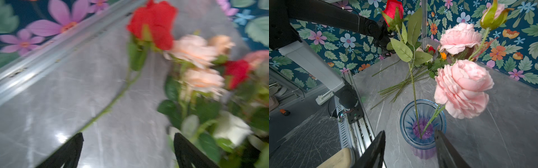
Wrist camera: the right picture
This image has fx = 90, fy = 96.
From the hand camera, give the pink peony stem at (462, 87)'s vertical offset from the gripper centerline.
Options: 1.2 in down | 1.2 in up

1.2 in up

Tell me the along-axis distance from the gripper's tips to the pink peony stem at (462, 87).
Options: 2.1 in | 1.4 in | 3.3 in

1.4 in

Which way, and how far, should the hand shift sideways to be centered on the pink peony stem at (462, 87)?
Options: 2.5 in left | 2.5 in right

2.5 in right

